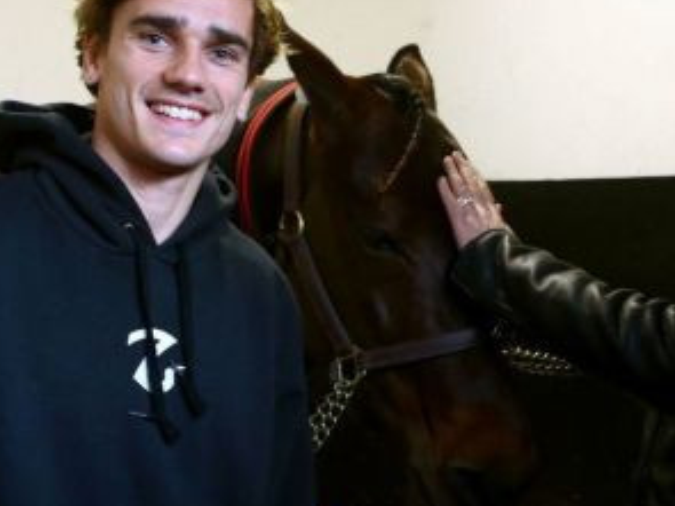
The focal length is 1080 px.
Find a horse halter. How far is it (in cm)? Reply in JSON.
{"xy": [314, 285], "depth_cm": 153.5}
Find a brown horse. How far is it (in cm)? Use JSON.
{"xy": [387, 291], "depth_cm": 152.7}
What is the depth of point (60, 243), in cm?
110.9
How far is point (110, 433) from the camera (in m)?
1.079
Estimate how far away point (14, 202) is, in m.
1.107
